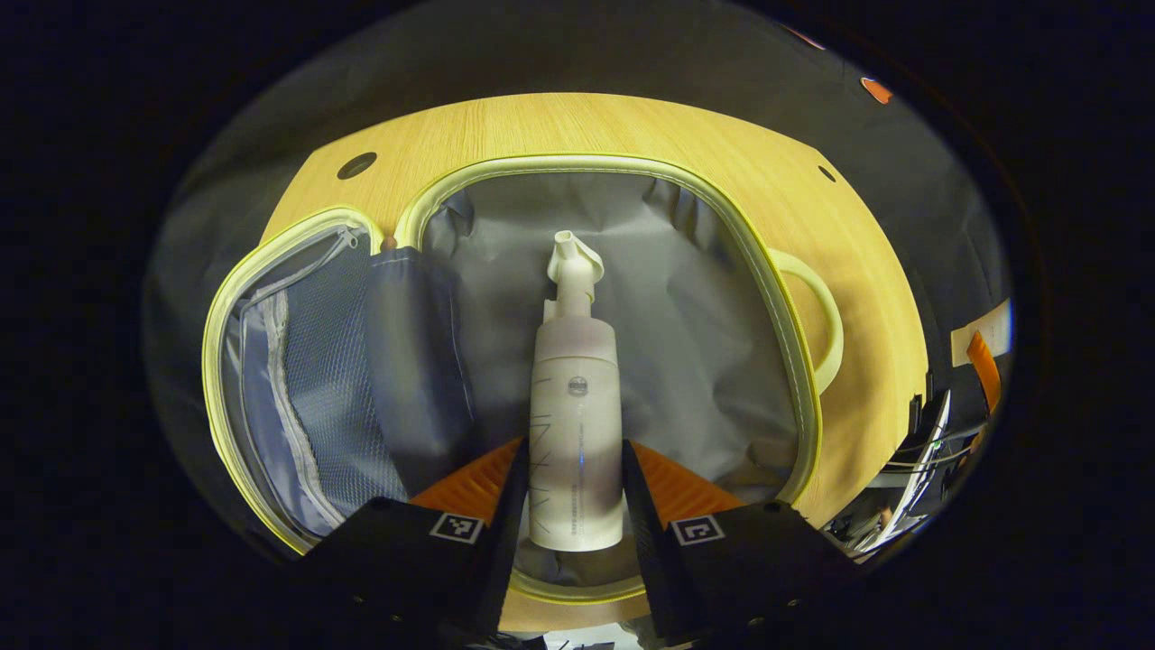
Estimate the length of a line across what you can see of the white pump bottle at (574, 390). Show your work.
Physical size ≈ 4.5 cm
Edges: (531, 390), (619, 390)
Apparent size = 619 - 531 = 88 px
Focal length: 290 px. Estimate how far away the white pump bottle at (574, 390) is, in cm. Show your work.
Distance = focal length × physical size / apparent size = 290 × 4.5 / 88 = 14.8 cm
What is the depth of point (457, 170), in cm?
14.2
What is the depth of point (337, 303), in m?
0.147
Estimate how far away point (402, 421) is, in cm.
11.2
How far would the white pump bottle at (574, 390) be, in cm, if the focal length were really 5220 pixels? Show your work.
Distance = focal length × physical size / apparent size = 5220 × 4.5 / 88 = 266.9 cm
